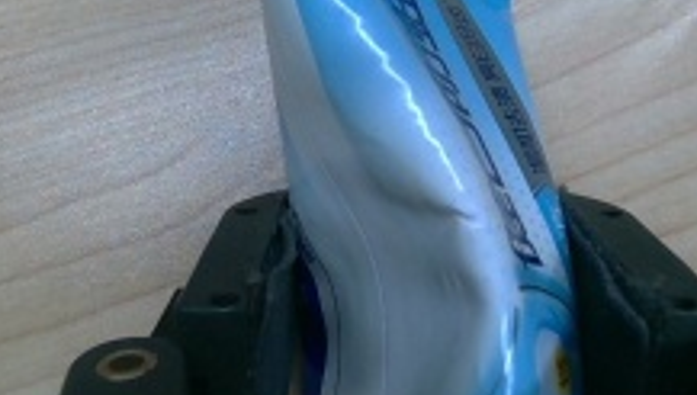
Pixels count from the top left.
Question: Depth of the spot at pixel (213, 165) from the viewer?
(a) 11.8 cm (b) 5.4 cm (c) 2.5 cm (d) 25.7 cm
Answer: a

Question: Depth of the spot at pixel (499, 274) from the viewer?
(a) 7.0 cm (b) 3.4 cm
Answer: a

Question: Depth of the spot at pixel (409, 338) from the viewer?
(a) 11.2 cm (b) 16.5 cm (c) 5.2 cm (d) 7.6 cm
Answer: d

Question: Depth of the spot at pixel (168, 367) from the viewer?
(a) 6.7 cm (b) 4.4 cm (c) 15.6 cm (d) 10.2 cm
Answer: a

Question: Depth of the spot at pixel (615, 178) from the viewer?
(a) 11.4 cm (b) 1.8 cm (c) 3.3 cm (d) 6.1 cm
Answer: a

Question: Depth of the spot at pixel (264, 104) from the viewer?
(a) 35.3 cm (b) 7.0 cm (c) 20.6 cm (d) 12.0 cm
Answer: d

